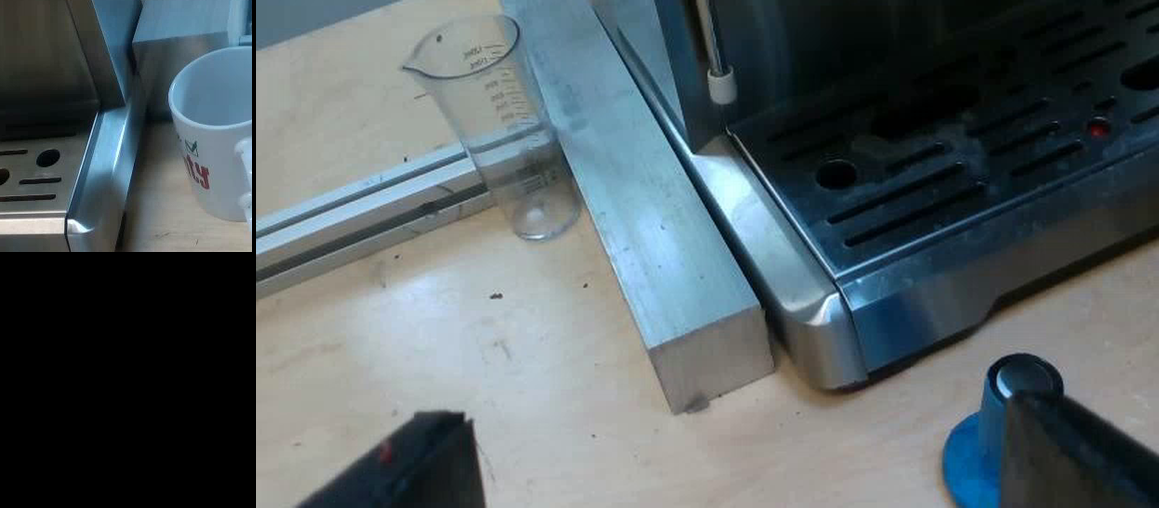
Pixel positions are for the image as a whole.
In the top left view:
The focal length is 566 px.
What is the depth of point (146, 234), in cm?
42.7
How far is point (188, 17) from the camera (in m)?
0.458
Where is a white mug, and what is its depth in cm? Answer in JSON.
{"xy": [230, 128], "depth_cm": 34.3}
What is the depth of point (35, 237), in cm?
38.8
